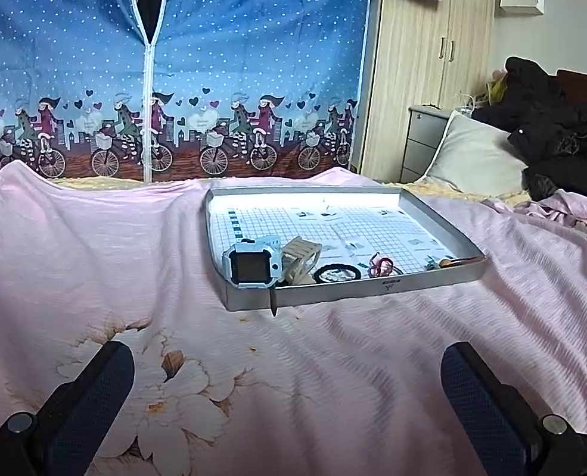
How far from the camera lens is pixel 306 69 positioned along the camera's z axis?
1.16m

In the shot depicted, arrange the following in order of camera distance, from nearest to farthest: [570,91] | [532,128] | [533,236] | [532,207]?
[533,236] < [532,207] < [532,128] < [570,91]

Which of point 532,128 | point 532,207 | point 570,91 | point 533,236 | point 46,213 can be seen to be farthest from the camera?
point 570,91

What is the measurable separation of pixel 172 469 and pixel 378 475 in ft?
0.38

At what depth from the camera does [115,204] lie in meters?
0.50

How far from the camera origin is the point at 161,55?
0.98 metres

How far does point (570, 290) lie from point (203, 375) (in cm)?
45.5

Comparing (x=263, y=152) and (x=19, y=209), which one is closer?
(x=19, y=209)

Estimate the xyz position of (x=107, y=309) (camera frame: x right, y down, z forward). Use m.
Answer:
(-0.172, 0.067, 0.304)

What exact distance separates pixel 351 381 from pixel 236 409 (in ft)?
0.30

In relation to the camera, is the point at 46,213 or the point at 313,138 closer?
the point at 46,213

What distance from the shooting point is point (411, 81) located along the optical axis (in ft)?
4.54

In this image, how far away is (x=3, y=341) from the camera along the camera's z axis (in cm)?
20.9

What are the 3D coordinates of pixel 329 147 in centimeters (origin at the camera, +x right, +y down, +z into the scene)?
(13.7, -34.2, 135.7)

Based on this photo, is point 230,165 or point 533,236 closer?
point 533,236

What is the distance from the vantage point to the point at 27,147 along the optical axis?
942 mm

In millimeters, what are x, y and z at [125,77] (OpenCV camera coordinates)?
(-518, -500, 970)

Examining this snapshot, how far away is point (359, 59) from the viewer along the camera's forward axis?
1.27m

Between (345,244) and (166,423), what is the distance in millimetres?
370

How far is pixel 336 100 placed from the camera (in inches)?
50.42

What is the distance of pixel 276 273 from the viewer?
0.35m

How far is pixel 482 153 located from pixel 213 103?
852 millimetres

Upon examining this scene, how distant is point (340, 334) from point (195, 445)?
0.632 feet
